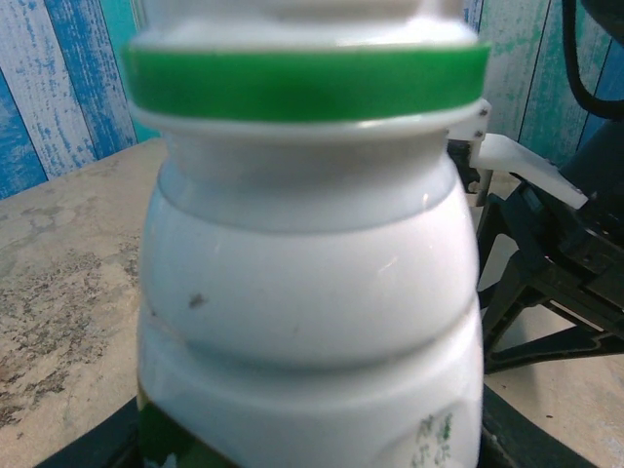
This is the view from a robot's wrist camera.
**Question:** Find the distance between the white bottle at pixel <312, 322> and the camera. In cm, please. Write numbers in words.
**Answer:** Five centimetres.

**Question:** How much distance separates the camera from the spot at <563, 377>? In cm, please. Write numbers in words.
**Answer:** Twenty-three centimetres.

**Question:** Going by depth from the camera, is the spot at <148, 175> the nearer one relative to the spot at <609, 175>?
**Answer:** No.

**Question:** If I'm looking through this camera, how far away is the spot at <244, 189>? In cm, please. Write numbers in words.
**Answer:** Six centimetres.

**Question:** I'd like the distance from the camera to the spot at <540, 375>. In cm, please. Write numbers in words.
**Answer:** Twenty-three centimetres.

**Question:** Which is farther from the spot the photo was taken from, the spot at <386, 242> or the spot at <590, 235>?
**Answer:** The spot at <590, 235>.

